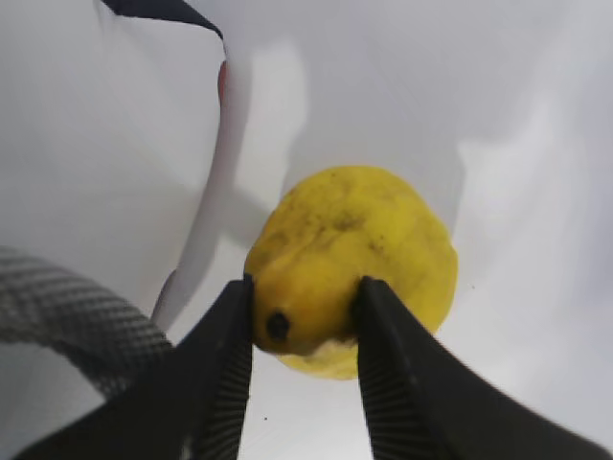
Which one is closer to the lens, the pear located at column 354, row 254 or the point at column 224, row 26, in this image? pear located at column 354, row 254
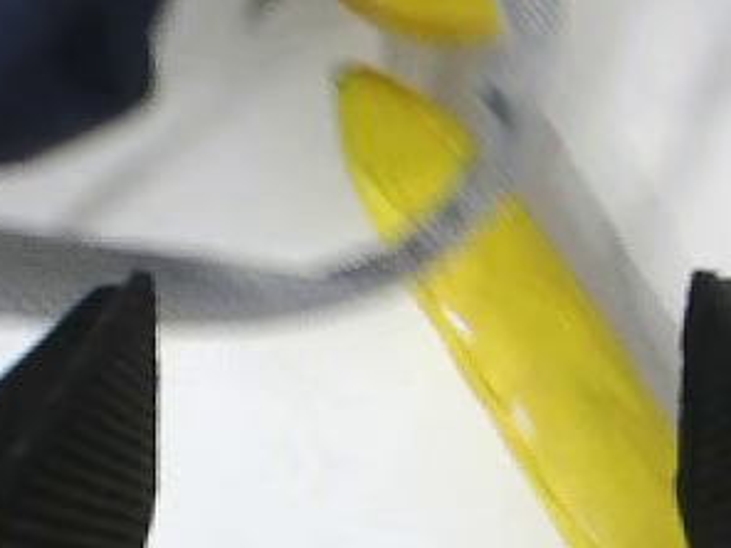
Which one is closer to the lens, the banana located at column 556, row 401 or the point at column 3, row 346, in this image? banana located at column 556, row 401
